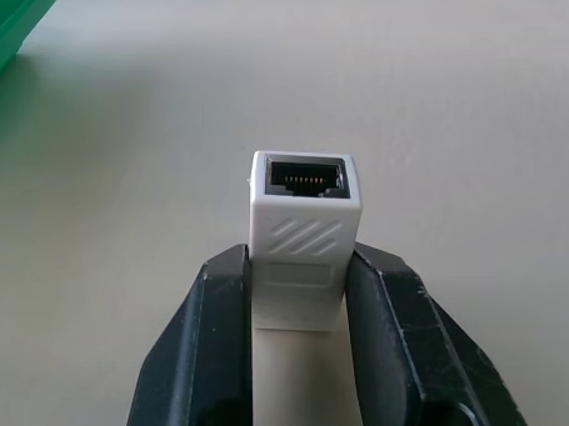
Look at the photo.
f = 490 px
1. How much does the white coupler measure along its longest side?
[A] 6.4 centimetres
[B] 3.7 centimetres
[C] 2.1 centimetres
[D] 1.2 centimetres
B
2. gripper aperture needed for the white coupler? I need it in cm.
1.9 centimetres.
3. Give me the range from the camera to the white coupler.
[A] 5.1 centimetres
[B] 8.9 centimetres
B
